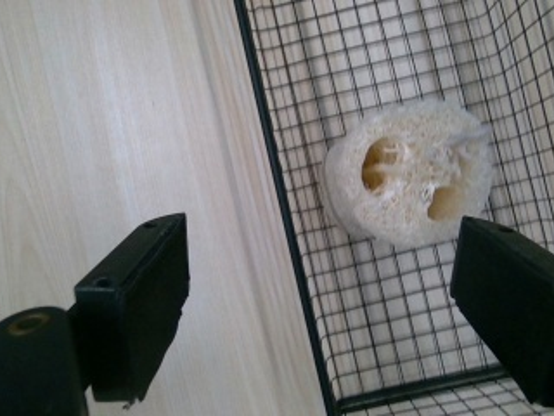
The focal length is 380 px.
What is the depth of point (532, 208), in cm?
23.3
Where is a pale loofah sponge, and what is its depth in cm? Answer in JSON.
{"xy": [409, 179], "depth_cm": 15.6}
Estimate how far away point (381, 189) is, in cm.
15.9
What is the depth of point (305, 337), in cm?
23.5
